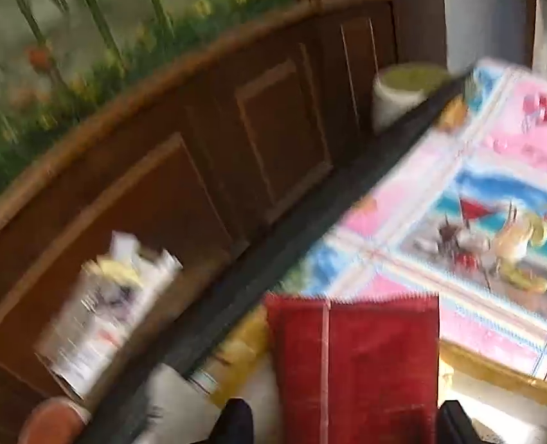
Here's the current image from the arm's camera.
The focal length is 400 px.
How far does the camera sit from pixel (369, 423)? roughly 12.5 cm
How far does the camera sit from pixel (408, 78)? roughly 113.7 cm
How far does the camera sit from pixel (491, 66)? roughly 38.6 cm
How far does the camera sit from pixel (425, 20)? roughly 126.3 cm
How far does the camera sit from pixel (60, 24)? roughly 70.8 cm
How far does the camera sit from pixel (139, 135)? roughly 85.6 cm
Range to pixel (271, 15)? roughly 102.7 cm
